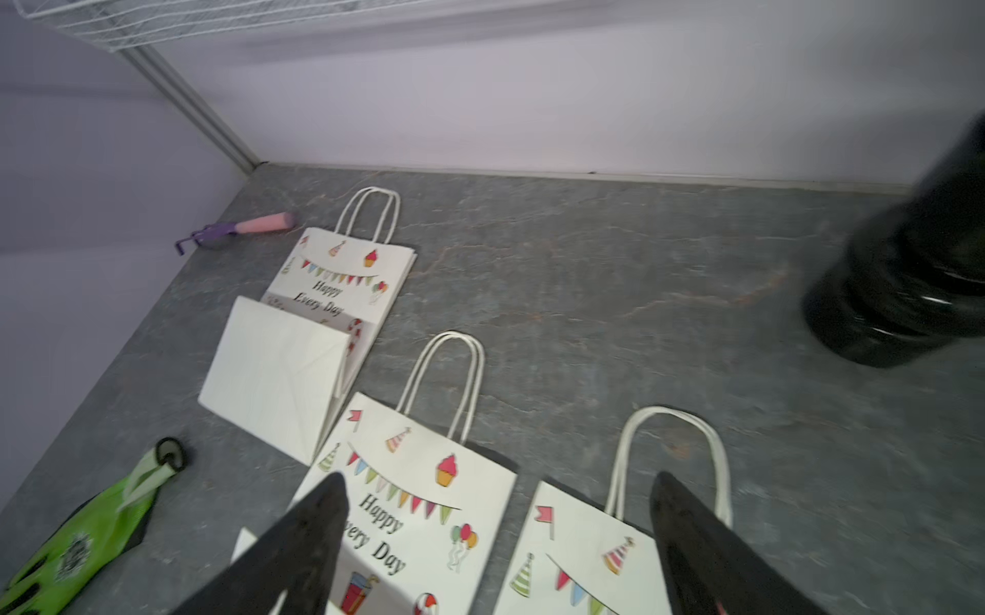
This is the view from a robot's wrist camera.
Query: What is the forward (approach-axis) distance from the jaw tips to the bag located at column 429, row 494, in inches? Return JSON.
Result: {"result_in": 6.4}
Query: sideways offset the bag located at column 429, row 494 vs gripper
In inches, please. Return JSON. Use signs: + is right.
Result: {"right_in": -2.6}
